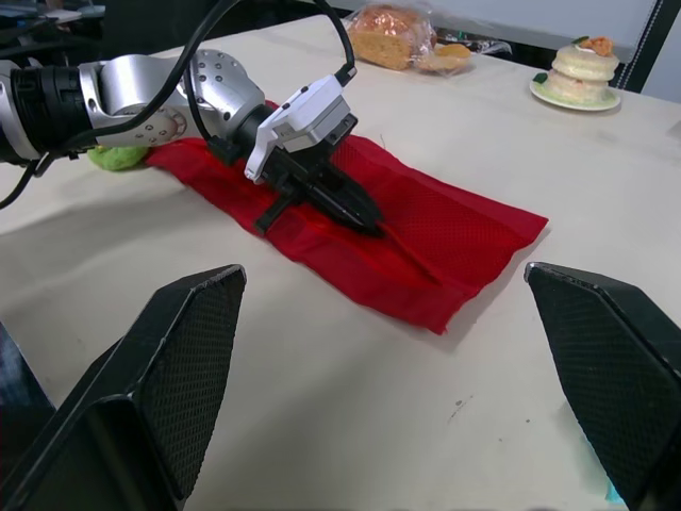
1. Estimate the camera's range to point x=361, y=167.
It's roughly 16.6 inches from the lens.
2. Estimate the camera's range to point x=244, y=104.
It's roughly 12.7 inches from the lens.
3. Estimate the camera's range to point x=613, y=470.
It's roughly 2.8 inches from the lens.
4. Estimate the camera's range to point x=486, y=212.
It's roughly 14.7 inches from the lens.
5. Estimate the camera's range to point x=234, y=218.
It's roughly 14.7 inches from the lens.
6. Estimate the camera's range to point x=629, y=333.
It's roughly 2.6 inches from the lens.
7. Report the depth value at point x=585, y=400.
That's 3.1 inches.
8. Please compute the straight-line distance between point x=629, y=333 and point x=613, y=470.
I get 1.0 inches.
